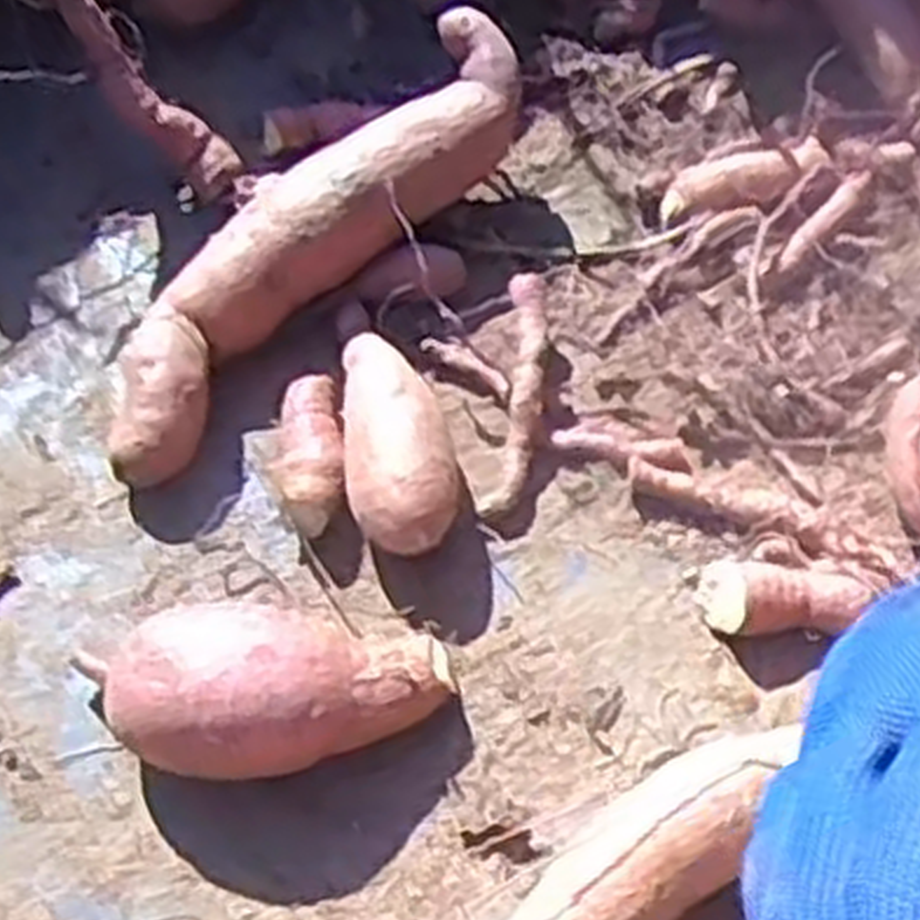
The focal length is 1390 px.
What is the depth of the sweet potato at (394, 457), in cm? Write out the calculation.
Edge pixels: (379, 334), (386, 555)
True span ~ 7.1 cm
Span in the image = sqrt((386 - 379)**2 + (555 - 334)**2) = 221 px
Distance from the camera = focal length * true span / span in the image = 1390 * 7.1 / 221 = 44.7 cm
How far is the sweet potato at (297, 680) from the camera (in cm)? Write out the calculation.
Edge pixels: (98, 689), (457, 689)
True span ~ 10.3 cm
Span in the image = 457 - 98 = 359 px
Distance from the camera = focal length * true span / span in the image = 1390 * 10.3 / 359 = 39.9 cm
